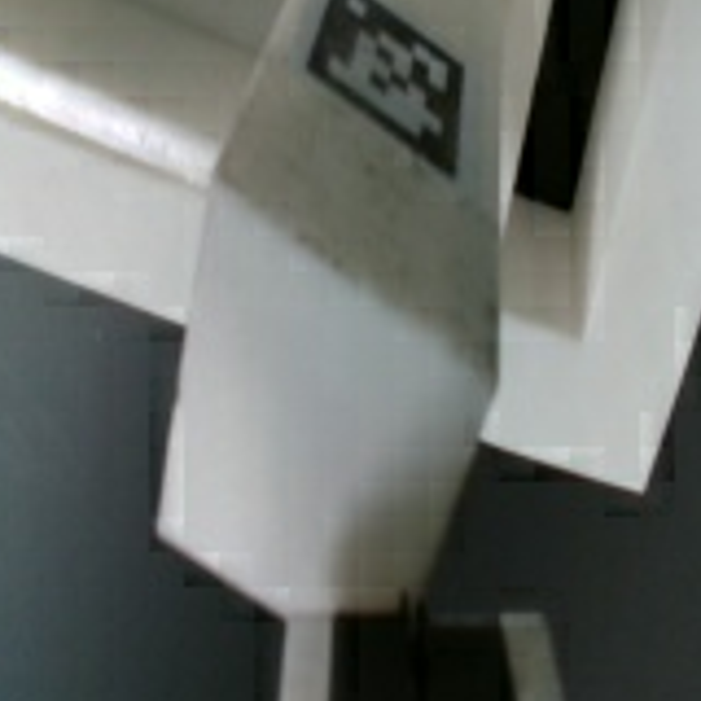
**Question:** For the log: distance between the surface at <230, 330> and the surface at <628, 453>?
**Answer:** 104 millimeters

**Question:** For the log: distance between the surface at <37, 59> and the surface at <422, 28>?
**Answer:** 83 millimeters

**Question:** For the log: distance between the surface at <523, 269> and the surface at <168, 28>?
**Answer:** 83 millimeters

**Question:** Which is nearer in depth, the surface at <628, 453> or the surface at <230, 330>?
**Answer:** the surface at <230, 330>

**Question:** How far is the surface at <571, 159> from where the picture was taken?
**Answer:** 152 millimeters

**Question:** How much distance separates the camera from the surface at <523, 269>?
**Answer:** 145 millimeters

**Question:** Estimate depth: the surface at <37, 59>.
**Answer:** 139 millimeters

